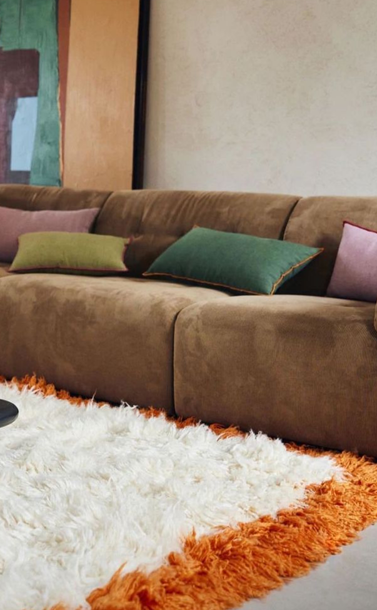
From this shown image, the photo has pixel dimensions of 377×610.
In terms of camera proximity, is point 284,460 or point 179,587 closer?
point 179,587

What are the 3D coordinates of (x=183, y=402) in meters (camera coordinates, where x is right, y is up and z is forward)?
(-0.02, -0.31, 2.69)

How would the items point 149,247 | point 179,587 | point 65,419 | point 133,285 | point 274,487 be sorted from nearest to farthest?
point 179,587 → point 274,487 → point 65,419 → point 133,285 → point 149,247

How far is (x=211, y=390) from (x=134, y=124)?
2254mm

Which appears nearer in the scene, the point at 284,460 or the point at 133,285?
the point at 284,460

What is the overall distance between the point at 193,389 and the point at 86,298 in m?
0.58

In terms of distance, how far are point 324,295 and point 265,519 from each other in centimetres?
145

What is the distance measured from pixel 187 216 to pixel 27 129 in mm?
1662

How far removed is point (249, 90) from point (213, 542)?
9.54ft

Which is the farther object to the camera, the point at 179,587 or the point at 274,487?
the point at 274,487

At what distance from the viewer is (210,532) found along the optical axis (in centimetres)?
175

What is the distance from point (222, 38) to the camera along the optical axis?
13.8ft

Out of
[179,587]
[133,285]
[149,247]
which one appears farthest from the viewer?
[149,247]

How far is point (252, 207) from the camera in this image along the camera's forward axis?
349 cm

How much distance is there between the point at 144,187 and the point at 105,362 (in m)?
1.86

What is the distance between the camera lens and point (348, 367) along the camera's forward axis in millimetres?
2337

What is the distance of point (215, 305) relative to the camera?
2.66 meters

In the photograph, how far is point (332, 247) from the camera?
125 inches

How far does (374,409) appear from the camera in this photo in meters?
2.30

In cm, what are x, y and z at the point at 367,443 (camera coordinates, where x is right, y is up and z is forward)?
(50, -39, 232)

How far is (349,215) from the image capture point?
317 centimetres

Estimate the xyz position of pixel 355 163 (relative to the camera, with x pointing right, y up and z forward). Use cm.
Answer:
(77, 66, 381)

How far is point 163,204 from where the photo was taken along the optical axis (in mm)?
3785
